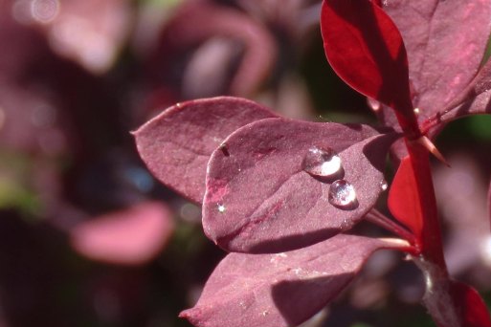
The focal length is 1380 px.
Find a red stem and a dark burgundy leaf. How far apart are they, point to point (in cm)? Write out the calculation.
Red stem: at (390, 226), depth ≈ 12.2 cm
Dark burgundy leaf: at (278, 286), depth ≈ 11.6 cm
Gap in the image plane ≈ 1.1 cm
Depth gap = 12.2 - 11.6 = 0.6 cm
Total distance = √(gap in the image plane² + depth gap²) = √(1.1² + 0.6²) = 1.3 cm
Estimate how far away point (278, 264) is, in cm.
11.9
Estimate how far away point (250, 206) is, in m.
0.105
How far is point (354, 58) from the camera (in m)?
0.110
